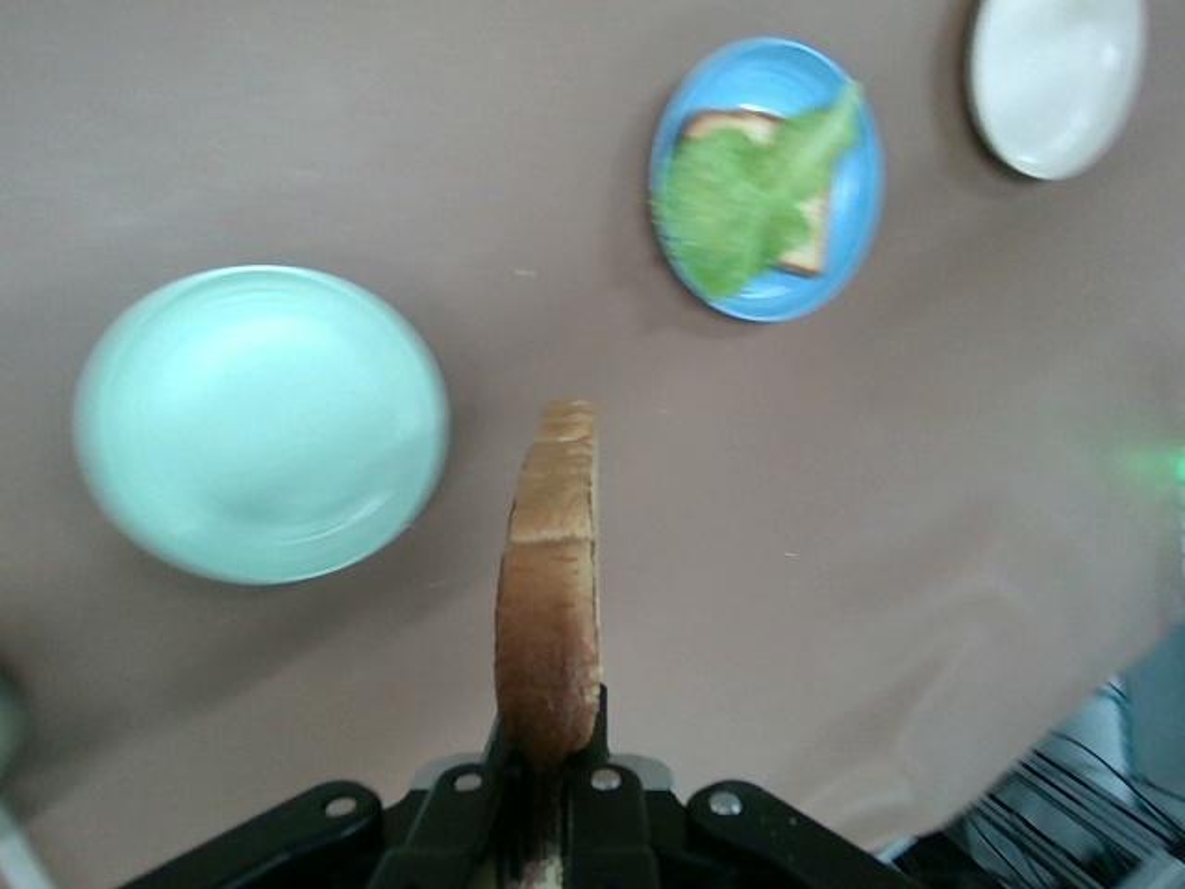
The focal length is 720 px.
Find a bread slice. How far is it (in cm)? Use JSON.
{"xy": [545, 621], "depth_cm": 12.3}
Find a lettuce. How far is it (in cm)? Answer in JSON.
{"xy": [730, 217], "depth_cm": 50.7}
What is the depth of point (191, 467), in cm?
44.6
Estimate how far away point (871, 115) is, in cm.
58.6
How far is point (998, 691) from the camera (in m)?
0.841
